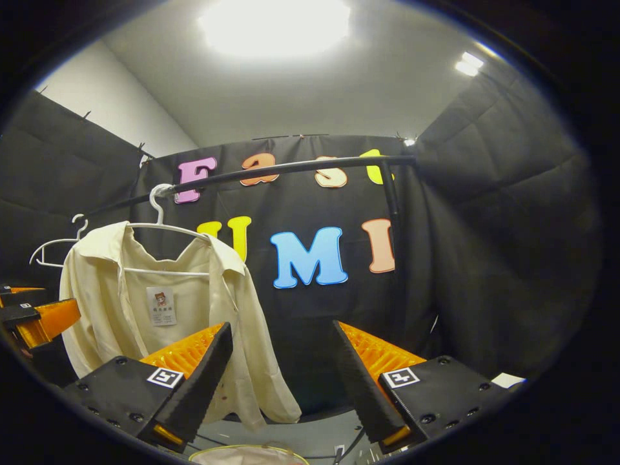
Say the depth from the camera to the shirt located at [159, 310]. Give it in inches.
11.1 inches
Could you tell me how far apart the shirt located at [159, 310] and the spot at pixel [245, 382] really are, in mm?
243 millimetres
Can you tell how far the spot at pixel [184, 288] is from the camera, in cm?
33.0 centimetres
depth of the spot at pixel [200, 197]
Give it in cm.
102.0 centimetres
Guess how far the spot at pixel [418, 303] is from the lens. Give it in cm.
86.4 centimetres
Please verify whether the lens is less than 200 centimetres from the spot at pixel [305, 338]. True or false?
true
